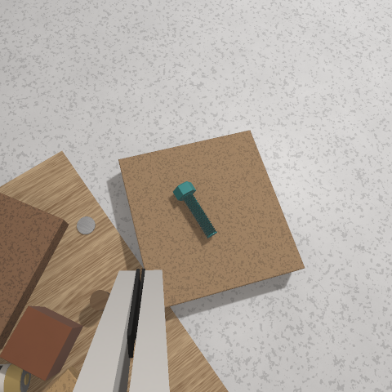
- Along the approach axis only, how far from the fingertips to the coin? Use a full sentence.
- The approach-axis offset between the TCP and the coin is 22 centimeters.
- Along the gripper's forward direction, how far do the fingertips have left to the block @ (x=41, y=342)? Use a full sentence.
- Depth-wise, along the approach, the block @ (x=41, y=342) lies in front of the fingers by 11 centimeters.
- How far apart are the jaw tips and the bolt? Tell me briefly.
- Straight-line range from the fingertips to the bolt: 20 centimeters.
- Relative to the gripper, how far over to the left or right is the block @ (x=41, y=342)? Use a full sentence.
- Compared with the fingertips, the block @ (x=41, y=342) sits off to the side by 10 centimeters to the left.
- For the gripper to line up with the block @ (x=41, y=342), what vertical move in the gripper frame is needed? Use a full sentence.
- In the eye-in-hand camera, the up/down gap between the gripper's aim and the block @ (x=41, y=342) is 14 centimeters down.
